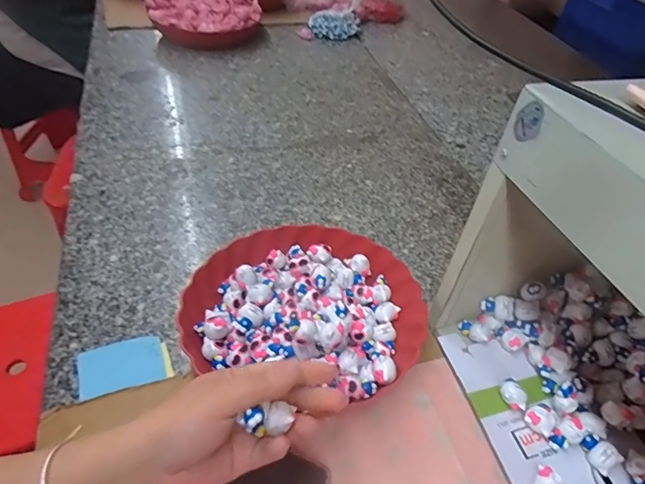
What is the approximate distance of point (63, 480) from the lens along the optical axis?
0.265m

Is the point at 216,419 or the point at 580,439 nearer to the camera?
the point at 216,419

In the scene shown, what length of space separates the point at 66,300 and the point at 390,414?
367mm

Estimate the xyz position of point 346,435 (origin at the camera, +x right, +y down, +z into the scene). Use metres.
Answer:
(0.022, 0.175, 0.389)

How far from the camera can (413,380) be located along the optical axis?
435 mm

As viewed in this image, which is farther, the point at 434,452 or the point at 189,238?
the point at 189,238

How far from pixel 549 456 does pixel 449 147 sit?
54.2 centimetres

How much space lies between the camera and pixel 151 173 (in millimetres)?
672

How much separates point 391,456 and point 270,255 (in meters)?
0.258

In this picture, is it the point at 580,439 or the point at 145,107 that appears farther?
the point at 145,107

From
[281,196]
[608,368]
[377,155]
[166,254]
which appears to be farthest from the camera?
[377,155]

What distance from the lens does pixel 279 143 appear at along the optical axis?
75.6 cm

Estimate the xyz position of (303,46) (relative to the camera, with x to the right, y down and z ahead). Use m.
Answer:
(-0.040, -0.442, 1.033)

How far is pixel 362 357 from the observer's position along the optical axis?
1.424 ft

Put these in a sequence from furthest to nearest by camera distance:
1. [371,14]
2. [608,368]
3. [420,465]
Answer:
[371,14], [608,368], [420,465]

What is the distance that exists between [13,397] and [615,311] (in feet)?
3.095

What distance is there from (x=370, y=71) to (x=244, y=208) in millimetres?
520

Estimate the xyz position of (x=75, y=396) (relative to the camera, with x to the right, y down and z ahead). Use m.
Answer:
(-0.229, 0.145, 0.418)

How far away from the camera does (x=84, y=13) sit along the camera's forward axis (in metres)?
1.337

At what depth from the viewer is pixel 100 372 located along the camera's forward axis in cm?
43.5

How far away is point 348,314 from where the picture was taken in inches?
16.55

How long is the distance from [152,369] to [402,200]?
411 millimetres

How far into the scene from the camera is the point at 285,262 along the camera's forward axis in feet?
1.720
